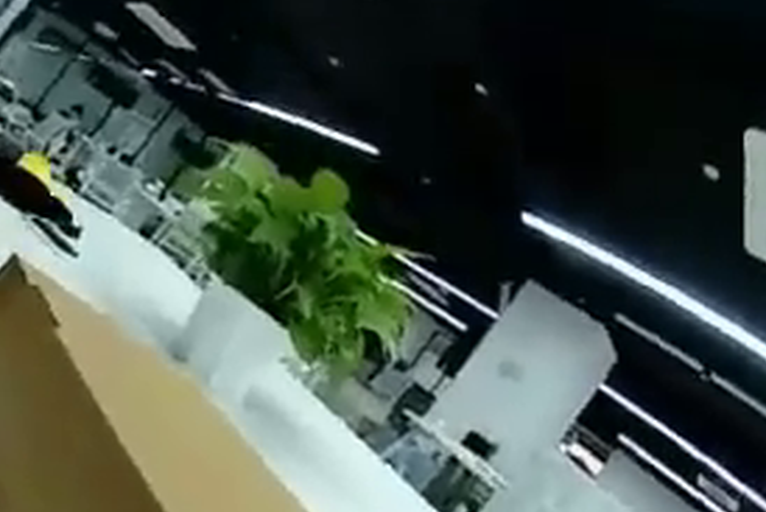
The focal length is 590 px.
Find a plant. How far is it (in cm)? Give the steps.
Position in the image: (286, 244)
Edges: (258, 303), (347, 214)
Span in pixels = sqrt((347 - 258)**2 + (303 - 214)**2) = 126 px
Physical span ~ 17.0 cm
Distance = focal length * physical span / span in pixels = 590 * 17.0 / 126 = 79.6 cm
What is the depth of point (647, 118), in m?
2.38
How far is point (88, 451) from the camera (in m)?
0.19
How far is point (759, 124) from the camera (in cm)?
178.7
